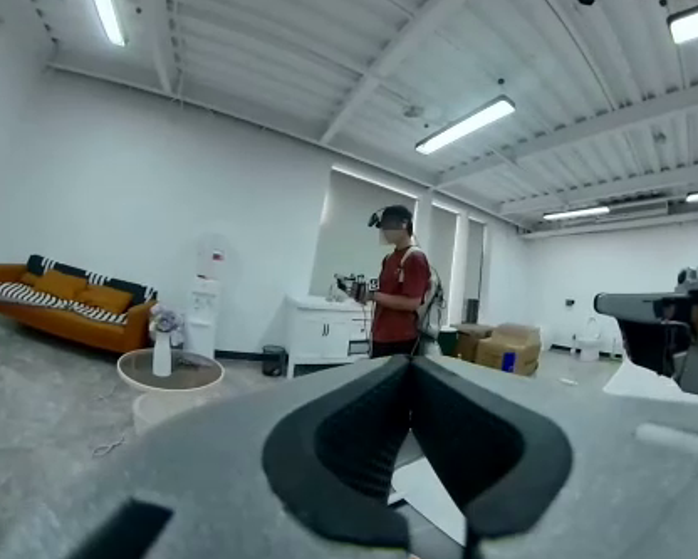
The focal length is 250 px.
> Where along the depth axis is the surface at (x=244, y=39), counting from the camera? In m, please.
1.62
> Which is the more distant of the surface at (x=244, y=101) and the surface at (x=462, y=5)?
surface at (x=244, y=101)
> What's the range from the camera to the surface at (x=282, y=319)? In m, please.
3.16
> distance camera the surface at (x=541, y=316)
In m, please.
4.31
